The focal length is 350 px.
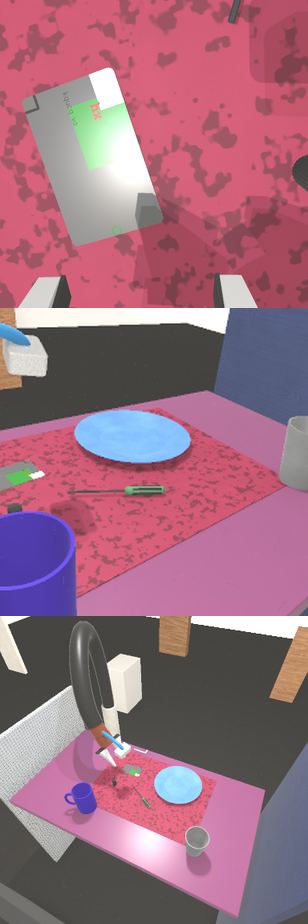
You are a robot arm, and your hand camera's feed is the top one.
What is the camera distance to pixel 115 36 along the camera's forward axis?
0.178 metres

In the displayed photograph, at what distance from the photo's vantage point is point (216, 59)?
171 millimetres

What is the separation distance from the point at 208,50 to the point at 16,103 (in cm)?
10.7

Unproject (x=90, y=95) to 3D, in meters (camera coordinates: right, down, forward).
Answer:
(-0.033, -0.031, 0.183)

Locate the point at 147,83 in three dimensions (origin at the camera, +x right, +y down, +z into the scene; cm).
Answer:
(-0.3, -3.6, 17.8)

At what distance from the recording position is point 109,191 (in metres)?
0.187

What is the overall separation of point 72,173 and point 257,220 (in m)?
0.101

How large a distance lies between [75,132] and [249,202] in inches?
3.88

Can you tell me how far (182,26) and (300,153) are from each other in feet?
0.284

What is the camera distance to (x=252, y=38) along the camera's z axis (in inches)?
6.57

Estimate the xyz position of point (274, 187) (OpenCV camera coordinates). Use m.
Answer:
(0.061, 0.017, 0.174)

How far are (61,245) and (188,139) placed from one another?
0.094 m

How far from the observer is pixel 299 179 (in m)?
0.158

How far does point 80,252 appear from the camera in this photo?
0.642 ft

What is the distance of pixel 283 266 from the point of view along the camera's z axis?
0.178 m

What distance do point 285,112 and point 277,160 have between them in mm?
24

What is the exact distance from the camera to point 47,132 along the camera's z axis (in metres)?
0.189

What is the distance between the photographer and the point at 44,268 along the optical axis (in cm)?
20.0
